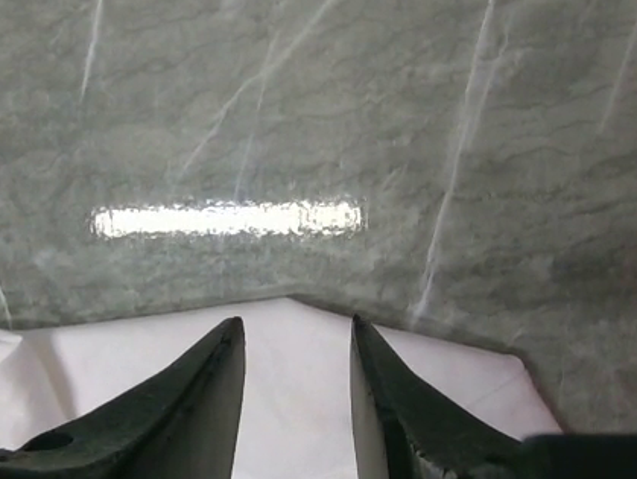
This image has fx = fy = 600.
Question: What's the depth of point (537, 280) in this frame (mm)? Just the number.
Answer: 199

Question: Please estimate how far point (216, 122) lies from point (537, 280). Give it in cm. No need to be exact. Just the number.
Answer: 13

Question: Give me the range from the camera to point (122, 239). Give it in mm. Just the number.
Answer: 240

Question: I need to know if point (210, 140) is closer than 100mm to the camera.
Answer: No.

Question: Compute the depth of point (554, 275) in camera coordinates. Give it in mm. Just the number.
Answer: 197

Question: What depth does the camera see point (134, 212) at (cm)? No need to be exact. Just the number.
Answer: 24

